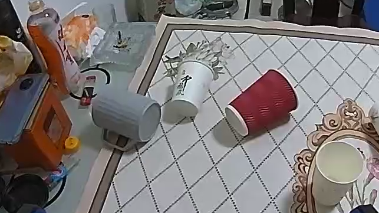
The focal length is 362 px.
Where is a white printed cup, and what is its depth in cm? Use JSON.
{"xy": [187, 89], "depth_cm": 64.9}
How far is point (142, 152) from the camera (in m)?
0.630
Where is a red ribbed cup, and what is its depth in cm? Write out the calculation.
Pixel: (263, 104)
Endpoints: (246, 89), (276, 126)
Span in the image = sqrt((276 - 246)^2 + (126 - 89)^2) = 48 px
True span: about 8.5 cm
Distance from the camera = focal length * true span / span in the image = 362 * 8.5 / 48 = 64.1 cm
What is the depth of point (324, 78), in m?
0.714
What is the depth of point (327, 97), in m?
0.677
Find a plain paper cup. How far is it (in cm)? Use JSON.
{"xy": [338, 173], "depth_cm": 46.9}
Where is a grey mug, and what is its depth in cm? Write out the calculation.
Pixel: (127, 114)
Endpoints: (91, 107), (155, 131)
Span in the image = sqrt((155 - 91)^2 + (131 - 107)^2) = 68 px
True span: about 12.2 cm
Distance from the camera = focal length * true span / span in the image = 362 * 12.2 / 68 = 64.9 cm
